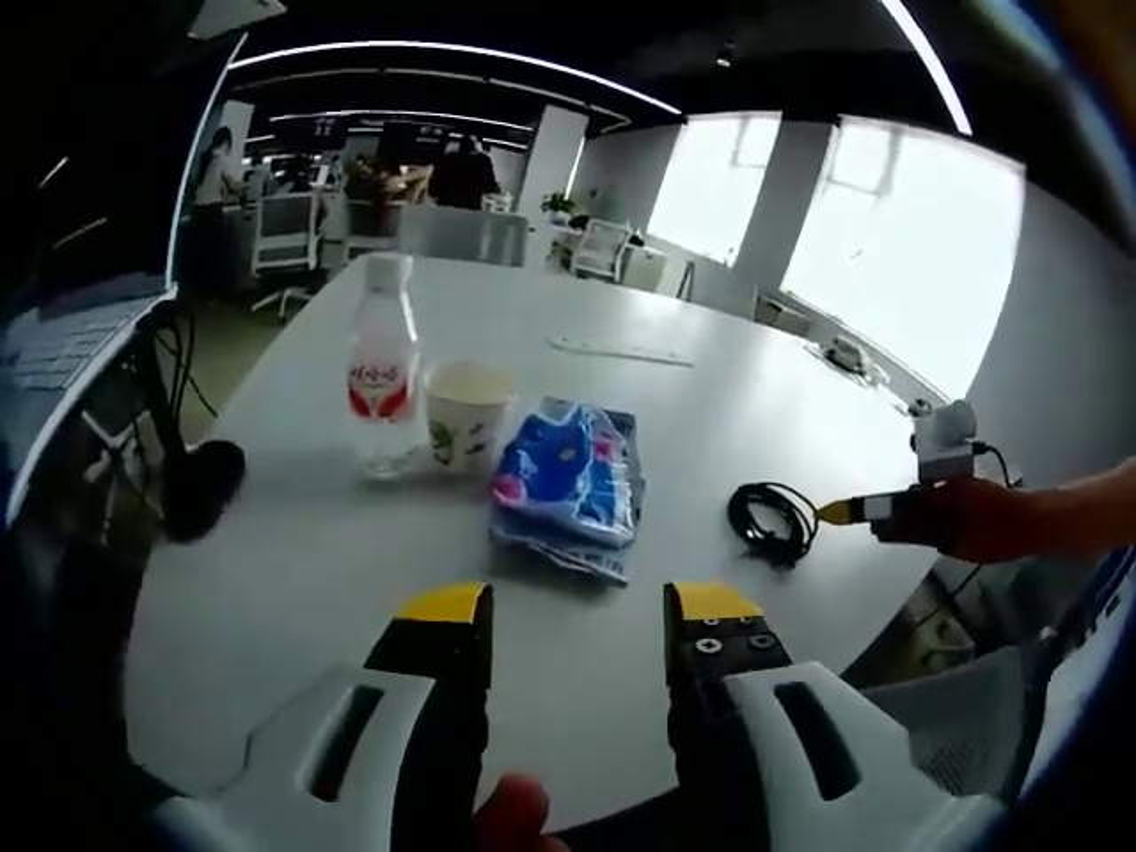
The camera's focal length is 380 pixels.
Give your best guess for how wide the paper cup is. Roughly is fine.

Around 2 inches

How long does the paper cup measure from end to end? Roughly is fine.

Around 4 inches

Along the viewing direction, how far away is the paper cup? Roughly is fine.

Around 12 inches

